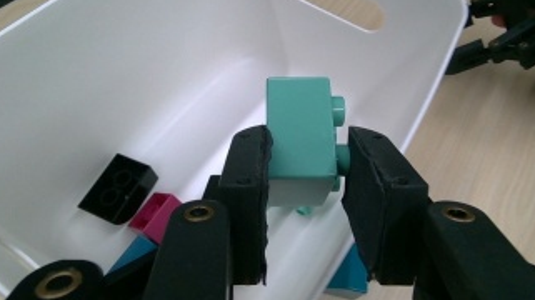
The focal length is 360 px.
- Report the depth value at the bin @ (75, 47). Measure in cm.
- 20.8 centimeters
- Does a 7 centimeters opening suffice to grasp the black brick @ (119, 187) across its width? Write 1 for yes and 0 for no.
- 1
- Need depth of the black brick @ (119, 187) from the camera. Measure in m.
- 0.261 meters
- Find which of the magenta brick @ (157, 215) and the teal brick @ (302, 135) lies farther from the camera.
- the magenta brick
